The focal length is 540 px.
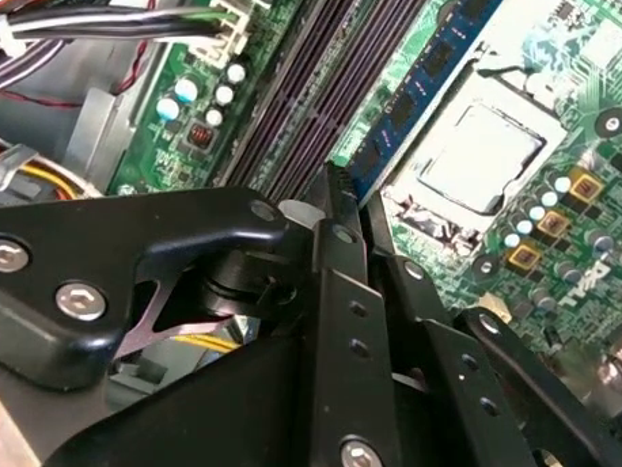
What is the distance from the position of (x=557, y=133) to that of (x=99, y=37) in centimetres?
15.9

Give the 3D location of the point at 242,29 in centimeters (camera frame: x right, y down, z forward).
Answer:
(-2.1, -6.3, 16.5)

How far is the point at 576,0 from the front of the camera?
181mm

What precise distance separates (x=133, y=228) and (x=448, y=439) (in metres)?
0.06

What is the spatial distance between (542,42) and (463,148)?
44 millimetres

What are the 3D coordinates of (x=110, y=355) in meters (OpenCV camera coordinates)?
(-0.027, 0.017, 0.073)

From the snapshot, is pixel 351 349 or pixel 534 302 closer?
pixel 351 349

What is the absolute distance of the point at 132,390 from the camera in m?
0.28

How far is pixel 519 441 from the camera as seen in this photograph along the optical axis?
3.24 inches

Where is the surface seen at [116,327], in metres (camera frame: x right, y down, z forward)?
(-0.026, 0.013, 0.072)

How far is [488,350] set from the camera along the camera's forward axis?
0.12m

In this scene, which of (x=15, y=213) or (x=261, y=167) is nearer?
(x=15, y=213)

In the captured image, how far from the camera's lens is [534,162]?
0.670 ft

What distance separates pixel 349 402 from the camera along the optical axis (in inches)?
2.90

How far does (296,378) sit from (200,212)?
1.56 inches

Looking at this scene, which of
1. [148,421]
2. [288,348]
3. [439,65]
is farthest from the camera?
[439,65]

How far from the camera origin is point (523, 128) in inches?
7.90

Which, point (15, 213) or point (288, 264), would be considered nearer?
point (15, 213)

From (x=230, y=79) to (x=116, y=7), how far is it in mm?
51

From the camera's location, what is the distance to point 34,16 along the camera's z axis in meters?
0.13

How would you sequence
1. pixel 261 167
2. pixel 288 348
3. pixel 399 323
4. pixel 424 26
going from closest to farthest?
pixel 288 348 → pixel 399 323 → pixel 424 26 → pixel 261 167

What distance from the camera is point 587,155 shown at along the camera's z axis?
21.0 cm

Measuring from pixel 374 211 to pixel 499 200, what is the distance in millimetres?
82
